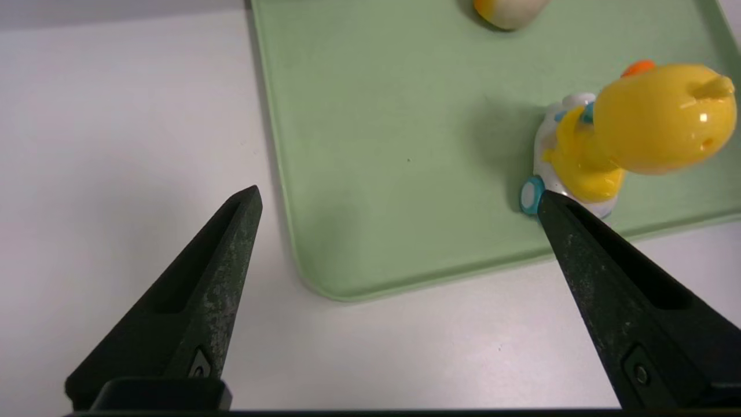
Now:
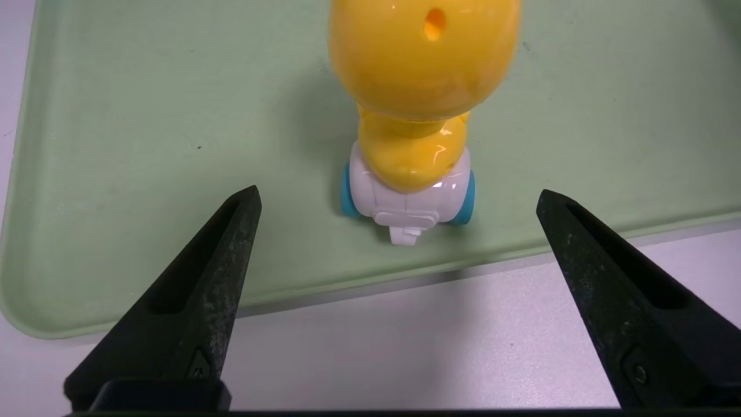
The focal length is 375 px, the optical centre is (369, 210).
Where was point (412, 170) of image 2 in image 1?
[607, 193]
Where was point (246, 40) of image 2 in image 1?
[428, 76]
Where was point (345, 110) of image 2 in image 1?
[508, 137]
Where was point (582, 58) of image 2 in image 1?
hidden
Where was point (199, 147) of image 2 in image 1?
[409, 160]
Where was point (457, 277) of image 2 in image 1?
hidden
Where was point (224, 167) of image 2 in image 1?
[431, 176]
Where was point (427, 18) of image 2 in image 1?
[703, 143]
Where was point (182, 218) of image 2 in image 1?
[408, 213]
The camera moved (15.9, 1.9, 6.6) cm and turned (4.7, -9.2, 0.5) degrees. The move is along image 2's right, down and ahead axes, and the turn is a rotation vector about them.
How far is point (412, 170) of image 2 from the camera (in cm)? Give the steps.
Match in image 1: (607, 193)
Lens distortion: small
With the camera's turn undone = (607, 193) rotated by (-4.7, 9.2, -0.5) degrees = (702, 221)
Disparity in x = 702 - 412 = 290 px
Pixels from centre = 702 - 369 = 333 px
Depth = (focal length * move right - pixels from centre * move ahead) / disparity = (375 * 15.9 - 333 * 6.6) / 290 = (5962.5 - 2197.8) / 290 = 3764.7 / 290 = 13.0 cm
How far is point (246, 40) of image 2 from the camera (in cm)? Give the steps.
Match in image 1: (428, 76)
Lens distortion: small
With the camera's turn undone = (428, 76) rotated by (-4.7, 9.2, -0.5) degrees = (488, 105)
Disparity in x = 488 - 246 = 242 px
Pixels from centre = 488 - 369 = 119 px
Depth = (focal length * move right - pixels from centre * move ahead) / disparity = (375 * 15.9 - 119 * 6.6) / 242 = (5962.5 - 785.4) / 242 = 5177.1 / 242 = 21.4 cm
